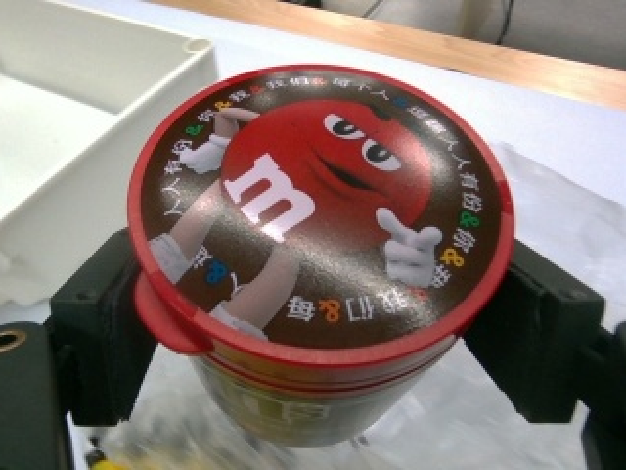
Input: Which has the larger depth value, pixel [353, 24] or pixel [73, 59]? Answer in a sentence.
Output: That's pixel [353, 24].
Input: How far away from the viewer does pixel [456, 94] sit? Tell me briefly.
Output: Roughly 351 mm from the viewpoint.
Input: Estimate depth: pixel [227, 329]. Tell me briefly.
Output: About 62 mm from the camera.
Input: How far back from the lens is pixel [521, 155]? Tell me briefly.
Output: Close to 304 mm.
Input: What's the distance between pixel [353, 24] and pixel [227, 329]? Answer in a sentence.
Output: That's roughly 484 mm.
Input: Depth comparison between pixel [175, 208] and pixel [452, 408]: which is farther? Answer in a sentence.
Output: I'd go with pixel [452, 408].
Input: Distance, pixel [521, 155] to pixel [456, 94]? Answer in a sentence.
Output: It comes to 79 mm.
